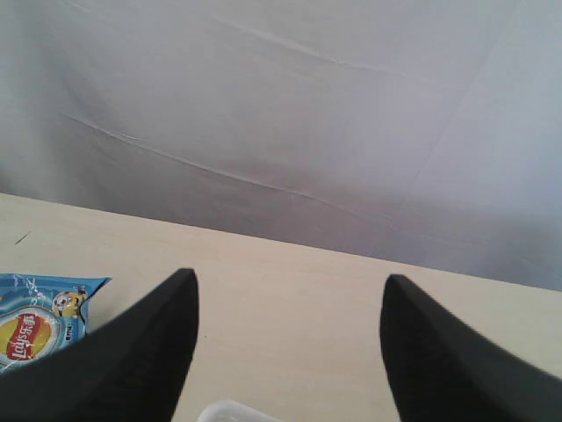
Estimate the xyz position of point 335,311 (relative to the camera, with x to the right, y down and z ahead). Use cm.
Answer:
(6.4, 13.9, 51.0)

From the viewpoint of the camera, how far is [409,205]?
88.3 centimetres

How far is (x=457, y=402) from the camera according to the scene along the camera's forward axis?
2.97 inches

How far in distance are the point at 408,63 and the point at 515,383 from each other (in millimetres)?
713

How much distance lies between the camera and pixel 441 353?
0.083 meters

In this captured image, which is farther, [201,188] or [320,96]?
[201,188]

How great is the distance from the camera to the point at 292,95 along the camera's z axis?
77.0 centimetres

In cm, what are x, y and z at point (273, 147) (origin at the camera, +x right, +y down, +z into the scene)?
(-1.3, -8.9, 83.8)

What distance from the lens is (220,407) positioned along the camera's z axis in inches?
11.97

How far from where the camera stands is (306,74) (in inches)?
29.35

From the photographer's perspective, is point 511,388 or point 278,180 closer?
point 511,388

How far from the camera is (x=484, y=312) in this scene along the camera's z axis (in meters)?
0.559

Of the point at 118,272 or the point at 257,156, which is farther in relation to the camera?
the point at 257,156

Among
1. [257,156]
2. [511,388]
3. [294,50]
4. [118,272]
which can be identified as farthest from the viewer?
[257,156]

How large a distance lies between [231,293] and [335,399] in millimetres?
160

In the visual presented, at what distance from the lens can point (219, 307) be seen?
48.6 cm

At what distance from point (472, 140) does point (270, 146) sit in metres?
0.368

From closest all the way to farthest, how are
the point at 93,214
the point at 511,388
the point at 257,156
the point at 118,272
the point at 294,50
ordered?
1. the point at 511,388
2. the point at 118,272
3. the point at 93,214
4. the point at 294,50
5. the point at 257,156

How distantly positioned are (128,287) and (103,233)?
3.85 inches

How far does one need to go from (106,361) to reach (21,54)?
0.860 meters

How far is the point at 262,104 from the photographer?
0.786m

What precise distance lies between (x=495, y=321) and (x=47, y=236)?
0.562 meters

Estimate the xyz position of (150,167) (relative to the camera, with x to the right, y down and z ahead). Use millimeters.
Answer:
(-268, -54, 896)
